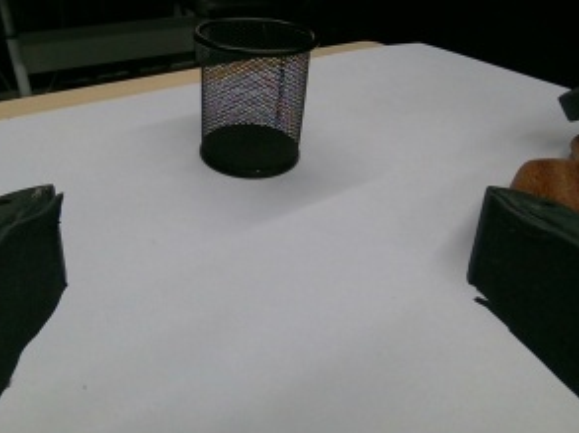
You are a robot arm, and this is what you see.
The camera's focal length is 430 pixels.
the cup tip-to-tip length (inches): 5.0
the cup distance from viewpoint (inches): 12.3
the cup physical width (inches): 2.9
